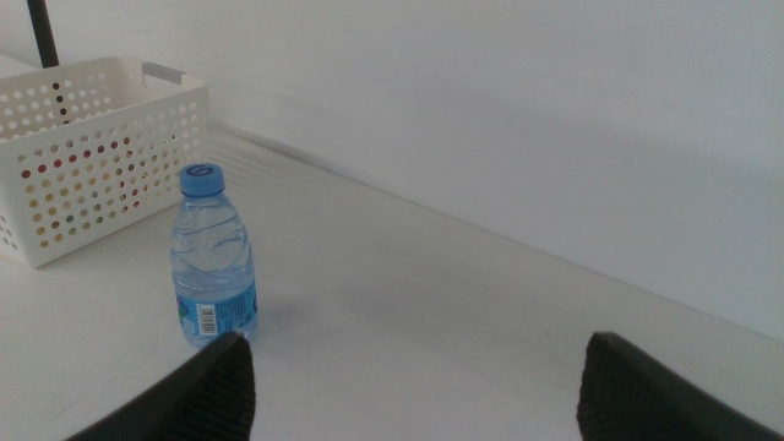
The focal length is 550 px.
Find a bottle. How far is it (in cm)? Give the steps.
Location: (216, 265)
Edges: (170, 260), (251, 247)
Span in the image = √((251 - 170)² + (260 - 247)²) = 82 px
Real span ≈ 6.3 cm
Distance = focal length · real span / span in the image = 550 · 6.3 / 82 = 42.3 cm
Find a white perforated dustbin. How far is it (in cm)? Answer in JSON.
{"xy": [85, 146], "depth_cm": 55.9}
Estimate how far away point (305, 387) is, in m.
0.462
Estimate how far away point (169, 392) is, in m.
0.088
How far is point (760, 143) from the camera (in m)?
0.493
